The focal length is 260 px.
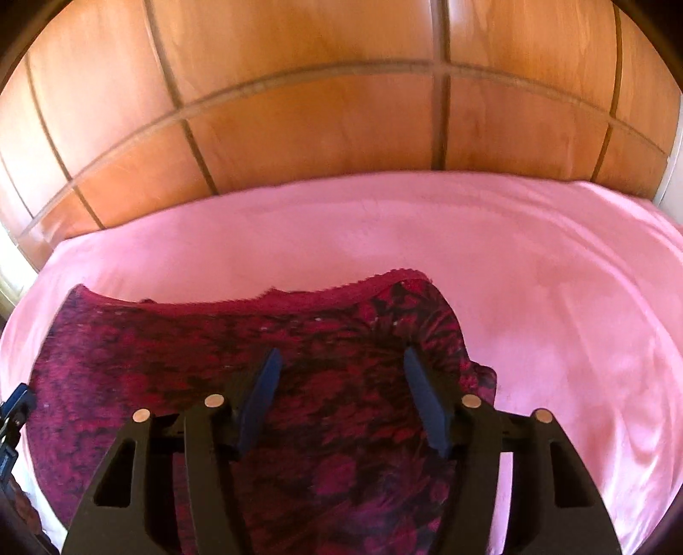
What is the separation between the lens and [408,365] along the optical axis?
0.111 m

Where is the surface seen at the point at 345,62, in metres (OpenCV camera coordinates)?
(0.007, -0.285, 0.250)

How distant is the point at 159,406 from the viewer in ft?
0.345

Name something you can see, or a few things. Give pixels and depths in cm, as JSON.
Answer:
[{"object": "pink sheet", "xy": [555, 299], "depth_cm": 18.5}]

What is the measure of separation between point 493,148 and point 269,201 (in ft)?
1.161

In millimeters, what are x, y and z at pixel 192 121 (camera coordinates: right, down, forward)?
(-228, -252, 305)

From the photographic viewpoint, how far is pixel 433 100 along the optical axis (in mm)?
284

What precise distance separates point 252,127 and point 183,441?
391mm

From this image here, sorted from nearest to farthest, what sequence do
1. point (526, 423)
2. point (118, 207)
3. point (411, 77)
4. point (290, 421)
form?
point (526, 423)
point (290, 421)
point (411, 77)
point (118, 207)

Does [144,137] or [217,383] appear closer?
[217,383]

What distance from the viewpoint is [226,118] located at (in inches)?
12.13

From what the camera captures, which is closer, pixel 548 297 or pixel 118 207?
pixel 548 297

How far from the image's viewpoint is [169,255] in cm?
30.6

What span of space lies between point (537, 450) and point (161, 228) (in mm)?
497

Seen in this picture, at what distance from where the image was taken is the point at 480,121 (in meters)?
0.294

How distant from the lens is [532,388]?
143 millimetres

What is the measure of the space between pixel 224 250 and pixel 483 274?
0.903 ft

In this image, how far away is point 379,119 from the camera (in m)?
0.313
